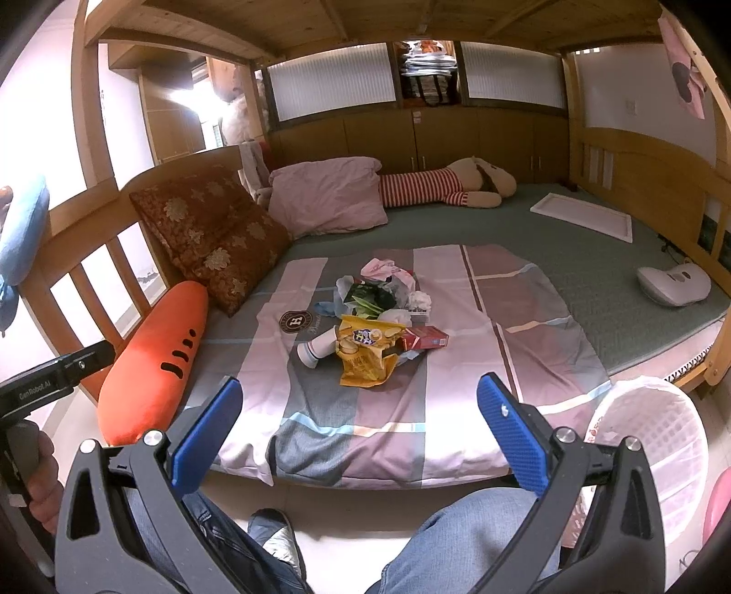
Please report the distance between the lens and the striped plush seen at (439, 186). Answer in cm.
Approximately 117.5 centimeters.

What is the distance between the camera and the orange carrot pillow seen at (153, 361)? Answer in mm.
431 millimeters.

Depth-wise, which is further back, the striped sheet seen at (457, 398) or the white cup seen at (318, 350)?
That would be the white cup.

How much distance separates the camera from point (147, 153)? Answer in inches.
Somewhere near 63.1 inches.

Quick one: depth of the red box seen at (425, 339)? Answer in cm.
About 47.8 centimeters.

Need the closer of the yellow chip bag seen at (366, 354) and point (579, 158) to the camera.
Pretty sure it's the yellow chip bag seen at (366, 354).

